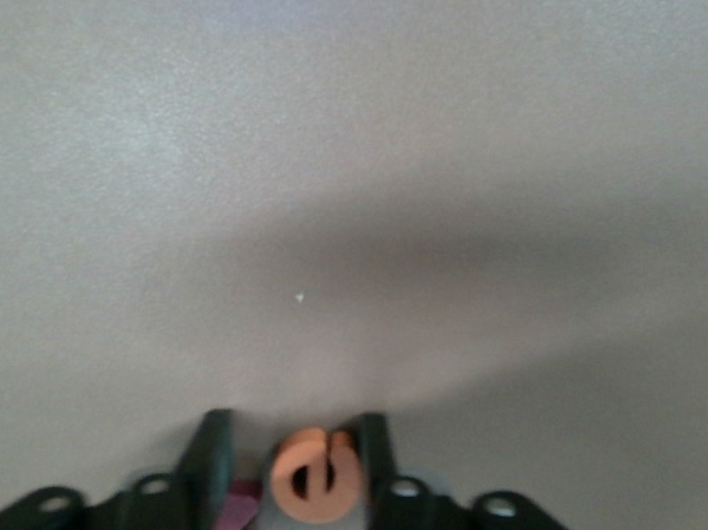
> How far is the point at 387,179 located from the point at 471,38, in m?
0.044 m
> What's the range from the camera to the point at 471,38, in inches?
5.6 in
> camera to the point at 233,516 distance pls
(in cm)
15.3 cm
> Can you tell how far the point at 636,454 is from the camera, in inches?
6.3 in
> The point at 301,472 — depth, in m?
0.155 m
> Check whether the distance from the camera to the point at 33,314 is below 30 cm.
yes
